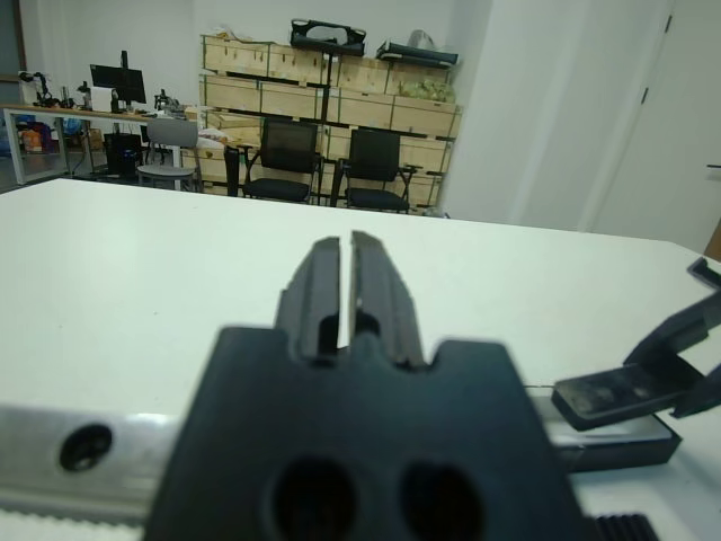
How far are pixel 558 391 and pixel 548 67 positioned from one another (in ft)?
8.943

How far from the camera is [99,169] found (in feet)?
11.113

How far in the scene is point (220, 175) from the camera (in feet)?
8.567

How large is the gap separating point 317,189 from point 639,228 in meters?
2.195

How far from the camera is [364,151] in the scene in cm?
243.2

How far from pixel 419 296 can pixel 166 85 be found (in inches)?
160.38

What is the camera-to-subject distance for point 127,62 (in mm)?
3286

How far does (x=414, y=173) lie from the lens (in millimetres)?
2632

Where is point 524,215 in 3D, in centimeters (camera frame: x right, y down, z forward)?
(139.2, -42.8, 251.9)

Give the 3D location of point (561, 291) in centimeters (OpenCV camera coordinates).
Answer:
(29.2, 2.5, 44.0)

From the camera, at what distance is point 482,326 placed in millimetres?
328

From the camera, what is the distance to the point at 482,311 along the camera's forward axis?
35.9 centimetres

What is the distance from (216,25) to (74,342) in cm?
344.8

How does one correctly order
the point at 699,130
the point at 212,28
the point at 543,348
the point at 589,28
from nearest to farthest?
the point at 543,348, the point at 699,130, the point at 589,28, the point at 212,28

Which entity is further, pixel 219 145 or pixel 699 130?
pixel 219 145

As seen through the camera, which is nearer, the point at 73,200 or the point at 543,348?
the point at 543,348

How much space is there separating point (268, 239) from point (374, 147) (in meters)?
2.179

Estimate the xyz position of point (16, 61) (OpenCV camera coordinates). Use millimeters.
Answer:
(-3409, -2217, 3328)

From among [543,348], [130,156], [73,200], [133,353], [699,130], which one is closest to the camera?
[133,353]

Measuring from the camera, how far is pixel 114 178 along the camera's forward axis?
125.68 inches

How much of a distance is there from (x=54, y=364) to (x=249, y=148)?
2.657 meters

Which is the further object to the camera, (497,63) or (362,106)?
(362,106)

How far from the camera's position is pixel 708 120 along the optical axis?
1.723 m
